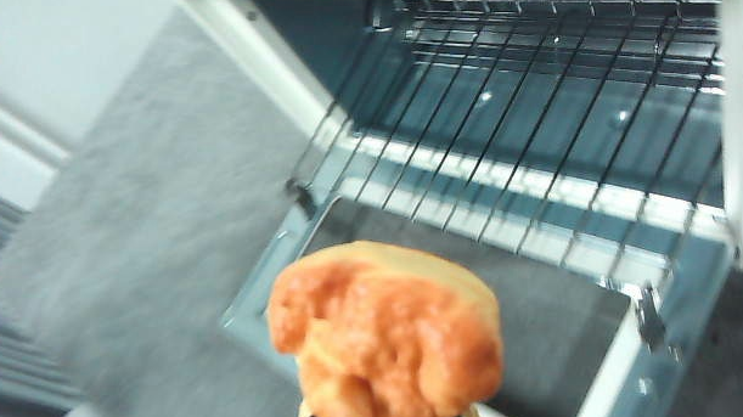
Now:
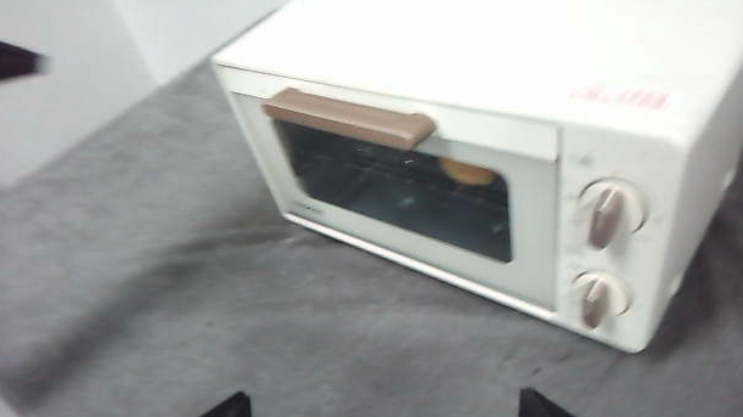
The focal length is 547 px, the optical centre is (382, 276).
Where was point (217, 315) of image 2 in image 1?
hidden
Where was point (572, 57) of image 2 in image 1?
out of view
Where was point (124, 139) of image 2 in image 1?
[153, 83]
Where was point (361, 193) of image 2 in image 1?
[421, 103]
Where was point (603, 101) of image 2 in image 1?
out of view
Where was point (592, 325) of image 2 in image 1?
out of view
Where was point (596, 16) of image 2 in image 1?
out of view
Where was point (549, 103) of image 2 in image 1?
out of view
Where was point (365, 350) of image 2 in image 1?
hidden
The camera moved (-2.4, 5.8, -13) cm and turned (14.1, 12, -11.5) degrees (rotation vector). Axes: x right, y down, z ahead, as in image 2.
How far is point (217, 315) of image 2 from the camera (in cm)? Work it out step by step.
In image 1: hidden, so can't triangulate
Depth by eye ≈ 53.3 cm
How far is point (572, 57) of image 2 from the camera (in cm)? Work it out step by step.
In image 1: out of view, so can't triangulate
Depth by eye ≈ 32.3 cm
